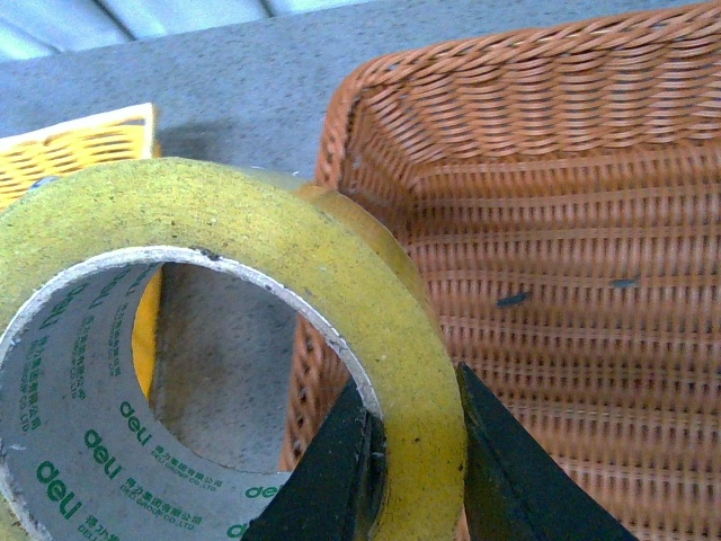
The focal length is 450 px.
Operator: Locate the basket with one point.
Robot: (563,225)
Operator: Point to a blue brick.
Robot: I'd need a view that shows the blue brick, and this one doesn't.
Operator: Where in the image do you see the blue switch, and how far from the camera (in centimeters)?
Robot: I can't see the blue switch here.
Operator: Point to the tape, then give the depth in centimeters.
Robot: (227,339), 29.4 cm
